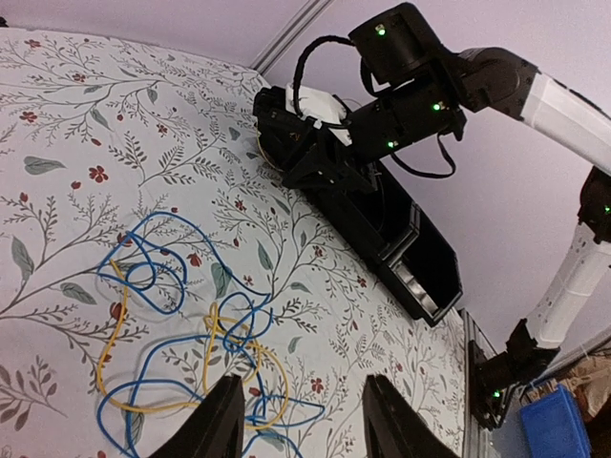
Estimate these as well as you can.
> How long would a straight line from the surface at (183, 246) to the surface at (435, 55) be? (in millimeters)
267
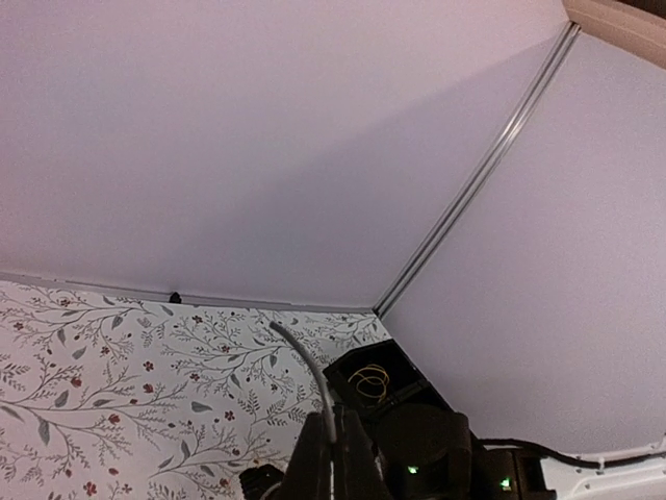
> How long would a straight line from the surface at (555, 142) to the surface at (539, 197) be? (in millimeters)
137
